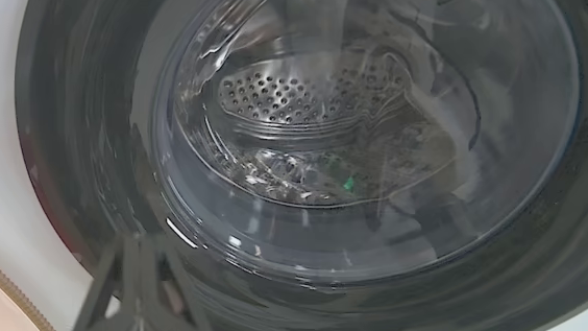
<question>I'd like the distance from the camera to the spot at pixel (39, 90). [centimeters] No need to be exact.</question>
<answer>33 centimeters</answer>
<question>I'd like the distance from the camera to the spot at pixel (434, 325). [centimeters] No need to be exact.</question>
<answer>48 centimeters</answer>
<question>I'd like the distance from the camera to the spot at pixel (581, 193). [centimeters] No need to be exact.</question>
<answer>42 centimeters</answer>
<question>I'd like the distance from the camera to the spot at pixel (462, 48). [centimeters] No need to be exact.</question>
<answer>39 centimeters</answer>
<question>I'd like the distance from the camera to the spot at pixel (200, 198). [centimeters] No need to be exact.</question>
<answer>44 centimeters</answer>
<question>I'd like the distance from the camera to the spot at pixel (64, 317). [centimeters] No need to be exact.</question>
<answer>54 centimeters</answer>
